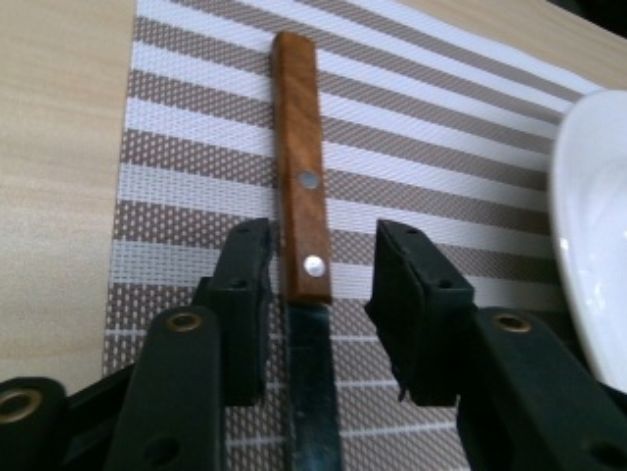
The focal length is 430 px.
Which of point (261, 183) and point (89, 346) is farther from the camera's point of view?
point (261, 183)

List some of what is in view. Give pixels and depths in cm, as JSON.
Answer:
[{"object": "knife", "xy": [300, 210], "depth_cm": 10.8}]

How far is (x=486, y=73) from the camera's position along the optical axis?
0.223m

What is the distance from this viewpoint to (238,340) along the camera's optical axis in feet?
0.240

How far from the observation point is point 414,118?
180 millimetres

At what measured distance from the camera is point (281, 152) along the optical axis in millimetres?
132

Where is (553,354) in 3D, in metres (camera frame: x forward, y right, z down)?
(0.064, 0.035, 0.017)

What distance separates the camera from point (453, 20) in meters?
0.230

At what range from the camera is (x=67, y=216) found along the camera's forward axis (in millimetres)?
102

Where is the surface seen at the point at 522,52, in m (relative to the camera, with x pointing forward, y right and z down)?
(0.252, 0.120, -0.106)

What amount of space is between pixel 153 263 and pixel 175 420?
64 millimetres

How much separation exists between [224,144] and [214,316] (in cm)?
7.6

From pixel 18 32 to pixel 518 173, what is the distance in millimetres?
198

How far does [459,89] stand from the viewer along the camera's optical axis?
0.205 meters

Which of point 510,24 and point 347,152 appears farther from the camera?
point 510,24

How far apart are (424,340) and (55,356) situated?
0.256 feet

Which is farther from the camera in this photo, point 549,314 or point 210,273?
point 549,314

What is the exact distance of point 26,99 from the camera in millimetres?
109
